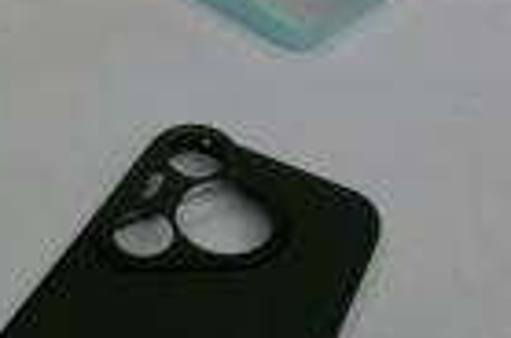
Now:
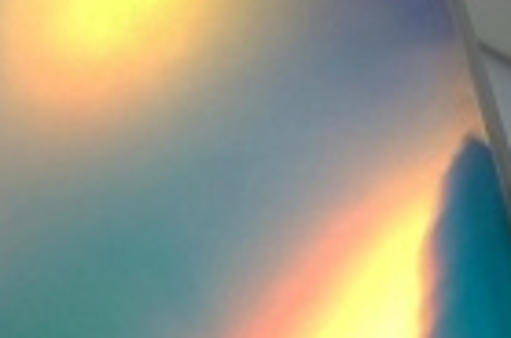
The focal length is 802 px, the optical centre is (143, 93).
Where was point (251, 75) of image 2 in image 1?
out of view
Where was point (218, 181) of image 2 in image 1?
out of view
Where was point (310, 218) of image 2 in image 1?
out of view
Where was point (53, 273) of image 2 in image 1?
out of view
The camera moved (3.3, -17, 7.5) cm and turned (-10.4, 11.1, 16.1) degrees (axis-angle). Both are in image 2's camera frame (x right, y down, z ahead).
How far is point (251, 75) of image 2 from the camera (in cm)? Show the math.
Same point in image 1: out of view, so can't triangulate
Depth by eye: about 9.4 cm
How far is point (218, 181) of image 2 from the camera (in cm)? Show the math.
Same point in image 1: out of view, so can't triangulate
Depth by eye: about 8.8 cm
